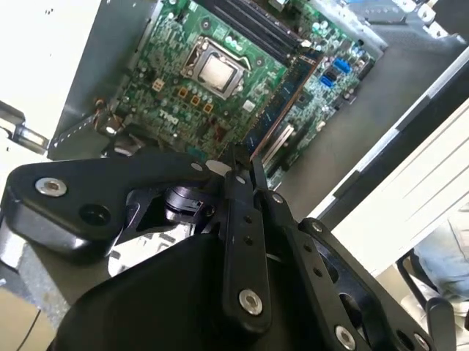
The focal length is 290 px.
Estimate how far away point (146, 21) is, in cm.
33.4
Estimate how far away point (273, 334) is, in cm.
6.5
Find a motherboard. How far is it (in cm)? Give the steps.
Position in the image: (256, 74)
Edges: (149, 36), (330, 117)
Apparent span = sqrt((330 - 149)^2 + (117 - 36)^2) = 198 px
True span: about 24.8 cm
Depth = focal length * true span / apparent span = 290 * 24.8 / 198 = 36.3 cm
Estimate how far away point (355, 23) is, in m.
0.34
